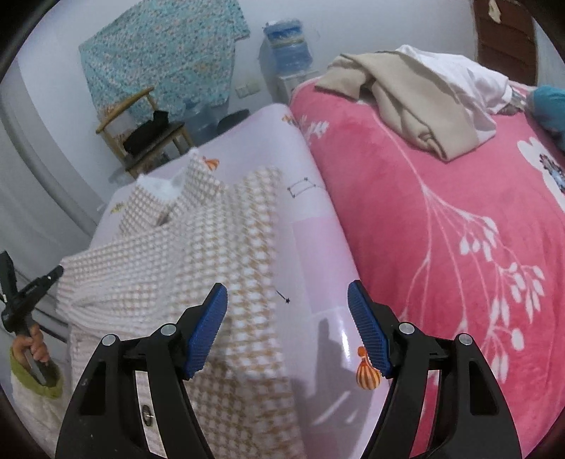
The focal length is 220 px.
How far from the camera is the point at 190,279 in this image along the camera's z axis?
18.5 cm

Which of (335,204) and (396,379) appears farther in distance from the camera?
(335,204)

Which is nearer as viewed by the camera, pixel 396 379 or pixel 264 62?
pixel 396 379

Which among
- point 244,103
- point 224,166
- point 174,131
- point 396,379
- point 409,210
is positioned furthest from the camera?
point 244,103

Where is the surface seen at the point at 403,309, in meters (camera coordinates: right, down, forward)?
(0.084, 0.056, 0.132)

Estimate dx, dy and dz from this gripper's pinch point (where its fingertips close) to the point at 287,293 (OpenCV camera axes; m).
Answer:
(0.000, 0.013, 0.037)

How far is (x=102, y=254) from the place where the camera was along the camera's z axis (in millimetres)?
263

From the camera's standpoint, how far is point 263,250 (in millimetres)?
176

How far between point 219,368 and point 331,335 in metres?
0.086

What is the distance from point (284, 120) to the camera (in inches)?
13.92

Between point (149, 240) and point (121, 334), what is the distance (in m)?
0.127

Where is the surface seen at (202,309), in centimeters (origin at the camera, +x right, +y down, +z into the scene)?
(-3.6, 3.4, 8.4)

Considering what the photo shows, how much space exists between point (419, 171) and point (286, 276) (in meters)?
0.165

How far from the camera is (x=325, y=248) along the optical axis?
189 mm

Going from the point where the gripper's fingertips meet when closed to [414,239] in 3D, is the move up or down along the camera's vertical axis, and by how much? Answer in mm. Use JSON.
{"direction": "up", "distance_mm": 30}

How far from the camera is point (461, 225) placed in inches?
5.42

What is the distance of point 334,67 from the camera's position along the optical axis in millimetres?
318

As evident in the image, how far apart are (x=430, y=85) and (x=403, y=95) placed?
0.050 metres

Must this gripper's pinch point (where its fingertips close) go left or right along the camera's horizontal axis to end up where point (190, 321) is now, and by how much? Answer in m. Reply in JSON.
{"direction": "left", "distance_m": 0.040}

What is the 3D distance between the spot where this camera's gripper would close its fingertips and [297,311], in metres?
0.038

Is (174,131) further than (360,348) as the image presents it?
Yes

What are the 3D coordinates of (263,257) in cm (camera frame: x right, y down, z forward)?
(-1.9, 2.1, 17.3)

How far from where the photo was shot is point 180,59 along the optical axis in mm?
995

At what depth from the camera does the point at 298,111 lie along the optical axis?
0.357 m

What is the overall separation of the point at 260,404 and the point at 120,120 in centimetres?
174.1

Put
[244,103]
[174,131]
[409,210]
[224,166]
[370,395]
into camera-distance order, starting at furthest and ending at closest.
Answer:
[244,103], [174,131], [224,166], [409,210], [370,395]

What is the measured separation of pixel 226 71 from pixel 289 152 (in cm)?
138.7
